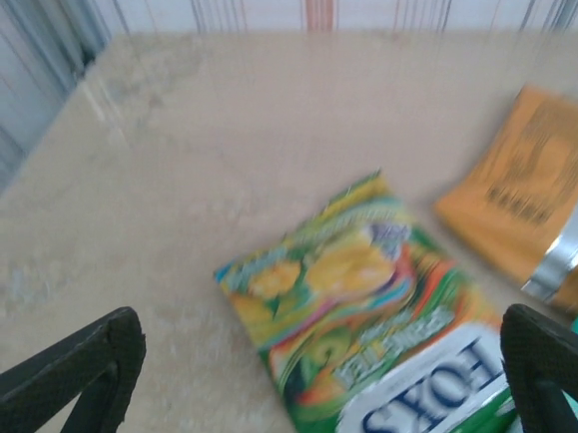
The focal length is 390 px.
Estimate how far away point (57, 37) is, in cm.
43.3
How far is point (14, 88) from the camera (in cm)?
38.8
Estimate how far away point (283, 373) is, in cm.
19.4
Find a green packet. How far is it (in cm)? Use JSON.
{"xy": [373, 335], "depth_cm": 19.8}
